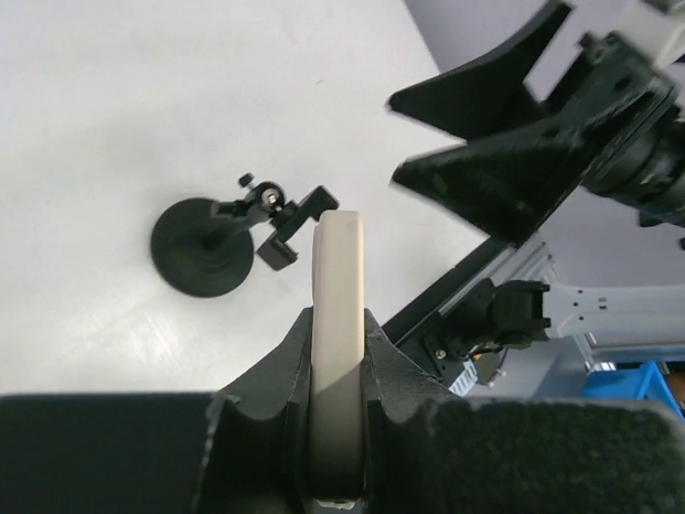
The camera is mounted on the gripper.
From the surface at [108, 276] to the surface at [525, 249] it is 70 cm.
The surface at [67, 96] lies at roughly 44 cm from the camera.
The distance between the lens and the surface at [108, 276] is 42 cm.
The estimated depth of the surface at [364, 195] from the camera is 63 cm.
